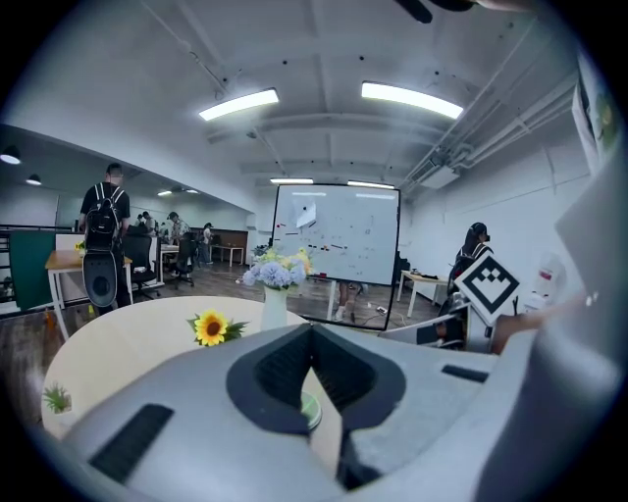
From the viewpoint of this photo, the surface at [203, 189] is 275.1 cm away.
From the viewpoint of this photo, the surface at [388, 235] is 119.9 cm away.
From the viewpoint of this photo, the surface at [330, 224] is 131.6 cm away.
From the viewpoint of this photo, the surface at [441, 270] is 279.8 cm away.
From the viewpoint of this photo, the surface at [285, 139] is 280.1 cm away.
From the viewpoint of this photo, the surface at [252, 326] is 57.0 cm away.
